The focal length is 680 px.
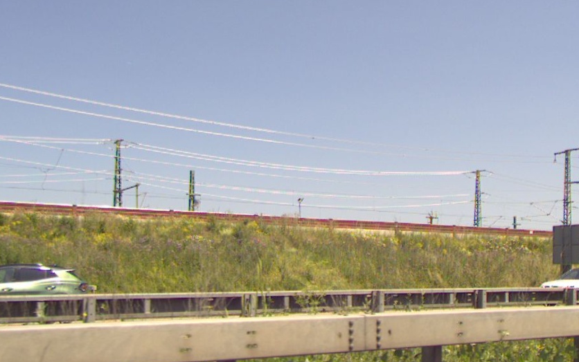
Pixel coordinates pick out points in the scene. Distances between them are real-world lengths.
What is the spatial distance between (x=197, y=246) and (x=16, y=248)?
7.05m

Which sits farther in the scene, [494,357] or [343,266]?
[343,266]

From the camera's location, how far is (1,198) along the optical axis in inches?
1255

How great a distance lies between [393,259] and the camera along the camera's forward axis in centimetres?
3372

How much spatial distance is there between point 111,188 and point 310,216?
4208cm

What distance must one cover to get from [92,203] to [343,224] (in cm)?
1411

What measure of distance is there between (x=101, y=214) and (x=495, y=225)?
93.5ft

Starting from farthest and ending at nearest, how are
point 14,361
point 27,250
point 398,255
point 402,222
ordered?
point 402,222, point 398,255, point 27,250, point 14,361

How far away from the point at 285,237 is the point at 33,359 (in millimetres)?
33761

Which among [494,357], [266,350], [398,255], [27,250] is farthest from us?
[398,255]

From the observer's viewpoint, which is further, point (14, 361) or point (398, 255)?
point (398, 255)

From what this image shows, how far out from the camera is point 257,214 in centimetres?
3705

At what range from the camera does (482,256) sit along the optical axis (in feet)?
124

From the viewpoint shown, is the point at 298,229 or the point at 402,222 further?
the point at 402,222

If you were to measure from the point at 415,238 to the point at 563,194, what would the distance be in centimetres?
3639

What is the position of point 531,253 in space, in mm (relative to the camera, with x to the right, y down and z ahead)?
(14807, 4308, 41519)

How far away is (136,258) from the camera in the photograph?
27.4 metres

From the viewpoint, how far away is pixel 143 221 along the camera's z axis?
107ft

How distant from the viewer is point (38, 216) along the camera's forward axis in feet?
100

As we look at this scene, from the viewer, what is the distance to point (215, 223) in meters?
35.3

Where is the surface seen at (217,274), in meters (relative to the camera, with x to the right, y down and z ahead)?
(-2.99, 3.72, 27.88)

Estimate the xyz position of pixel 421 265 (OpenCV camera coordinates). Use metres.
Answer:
(6.73, 4.15, 34.62)

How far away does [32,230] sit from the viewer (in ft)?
96.2
